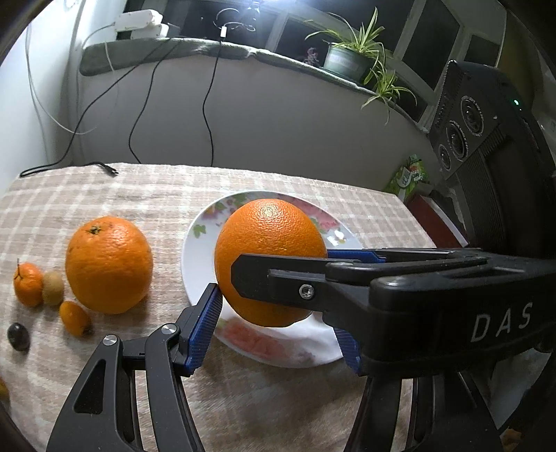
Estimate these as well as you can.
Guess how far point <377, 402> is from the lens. around 3.9 centimeters
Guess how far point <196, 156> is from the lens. around 53.3 centimeters
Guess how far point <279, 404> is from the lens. around 11.6 centimeters
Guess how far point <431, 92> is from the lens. around 121.1 centimeters
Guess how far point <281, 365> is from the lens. around 11.2 centimeters
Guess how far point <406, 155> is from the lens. around 74.2 centimeters
